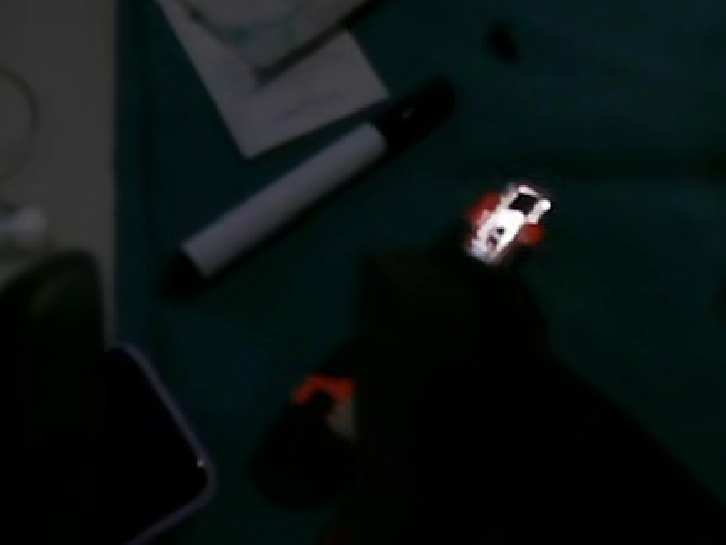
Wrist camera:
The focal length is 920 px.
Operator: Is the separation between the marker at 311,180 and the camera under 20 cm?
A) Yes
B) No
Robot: B)
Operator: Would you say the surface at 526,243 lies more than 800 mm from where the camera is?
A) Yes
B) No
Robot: B)
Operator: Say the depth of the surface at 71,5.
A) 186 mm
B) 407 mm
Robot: B)
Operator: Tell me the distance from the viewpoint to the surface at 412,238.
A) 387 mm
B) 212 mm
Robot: A)
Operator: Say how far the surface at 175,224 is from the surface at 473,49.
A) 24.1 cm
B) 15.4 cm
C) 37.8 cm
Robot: B)
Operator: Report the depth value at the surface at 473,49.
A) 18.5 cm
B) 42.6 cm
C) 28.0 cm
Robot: B)
